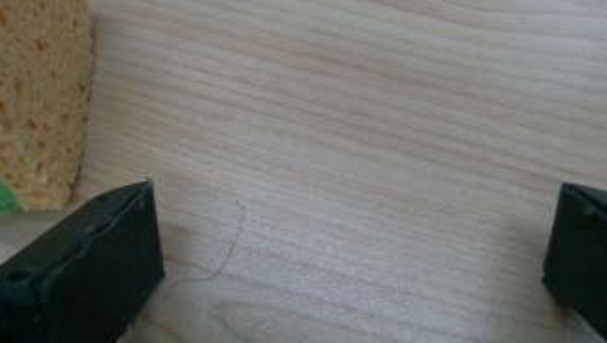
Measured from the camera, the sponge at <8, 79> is 8.4 cm away.
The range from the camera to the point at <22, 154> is 8.6 cm.
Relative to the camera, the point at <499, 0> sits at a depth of 13.4 cm.
